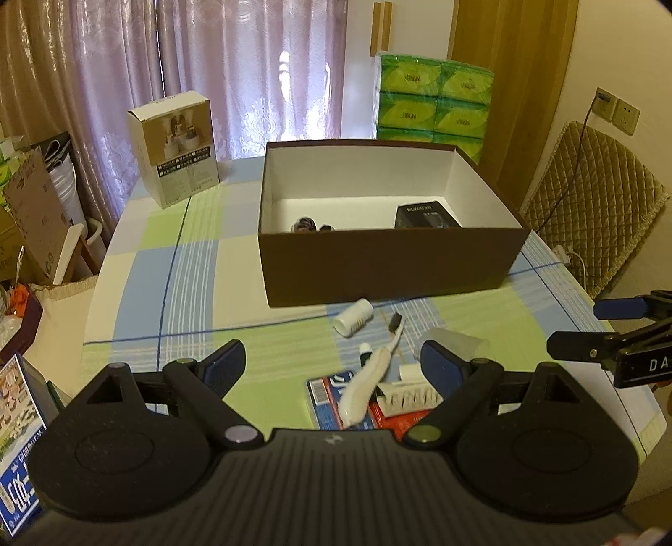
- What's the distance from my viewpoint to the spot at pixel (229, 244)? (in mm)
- Roughly 473 millimeters
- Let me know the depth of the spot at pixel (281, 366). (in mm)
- Roughly 339 millimeters
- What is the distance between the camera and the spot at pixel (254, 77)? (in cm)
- Roughly 121.8 centimeters
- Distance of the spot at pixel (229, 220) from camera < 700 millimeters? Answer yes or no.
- Yes
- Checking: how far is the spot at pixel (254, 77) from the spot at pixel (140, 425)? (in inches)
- Roughly 59.6 inches
